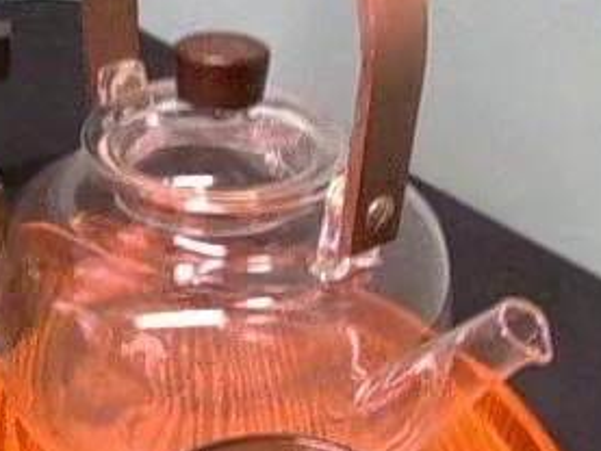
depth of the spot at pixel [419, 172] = 50.2 cm
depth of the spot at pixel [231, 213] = 22.5 cm
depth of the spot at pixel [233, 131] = 24.4 cm
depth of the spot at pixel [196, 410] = 22.0 cm
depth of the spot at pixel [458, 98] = 46.7 cm
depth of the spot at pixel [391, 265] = 23.3 cm
